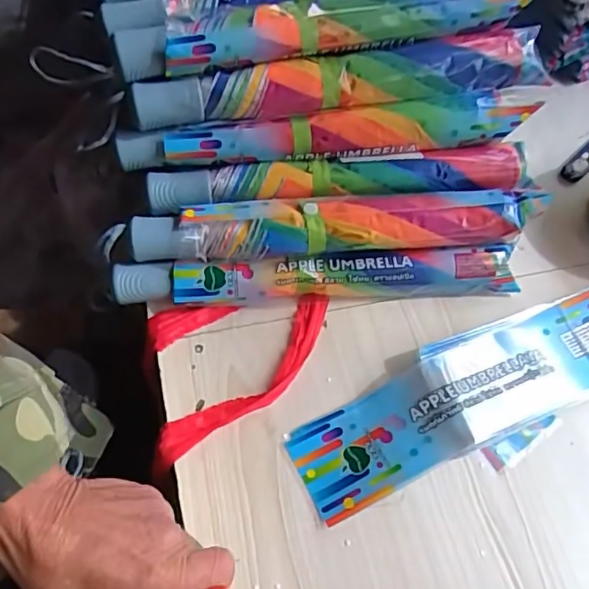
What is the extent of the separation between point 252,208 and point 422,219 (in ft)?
0.475

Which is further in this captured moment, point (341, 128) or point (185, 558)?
point (341, 128)

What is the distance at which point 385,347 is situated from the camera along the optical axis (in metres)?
0.501

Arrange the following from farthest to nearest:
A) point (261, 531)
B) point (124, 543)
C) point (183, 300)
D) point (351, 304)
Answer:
point (351, 304), point (183, 300), point (261, 531), point (124, 543)

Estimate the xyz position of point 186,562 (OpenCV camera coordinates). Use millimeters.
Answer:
(-65, 160, 320)

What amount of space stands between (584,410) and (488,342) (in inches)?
3.78

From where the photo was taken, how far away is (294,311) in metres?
0.504

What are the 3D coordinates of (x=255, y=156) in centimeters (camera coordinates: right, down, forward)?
(-3.5, -12.0, 48.6)

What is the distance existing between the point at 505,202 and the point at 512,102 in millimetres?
100

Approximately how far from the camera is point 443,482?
441 mm

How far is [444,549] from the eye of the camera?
0.420 meters

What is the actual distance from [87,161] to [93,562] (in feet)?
2.152

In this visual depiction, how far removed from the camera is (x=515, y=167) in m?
0.527

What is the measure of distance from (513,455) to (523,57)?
0.347m

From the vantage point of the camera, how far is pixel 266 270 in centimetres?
47.9

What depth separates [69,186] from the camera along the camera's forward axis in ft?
2.772

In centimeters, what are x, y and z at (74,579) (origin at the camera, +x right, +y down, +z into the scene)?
(-12.4, 16.1, 29.8)

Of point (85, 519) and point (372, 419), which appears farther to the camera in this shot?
point (372, 419)

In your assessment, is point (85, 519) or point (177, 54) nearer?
point (85, 519)

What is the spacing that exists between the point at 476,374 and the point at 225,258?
23.1 centimetres

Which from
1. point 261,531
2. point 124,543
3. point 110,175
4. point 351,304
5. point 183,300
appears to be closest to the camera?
point 124,543

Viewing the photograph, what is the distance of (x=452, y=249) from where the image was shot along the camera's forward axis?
0.506 m

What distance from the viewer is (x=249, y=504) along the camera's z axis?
0.422 metres
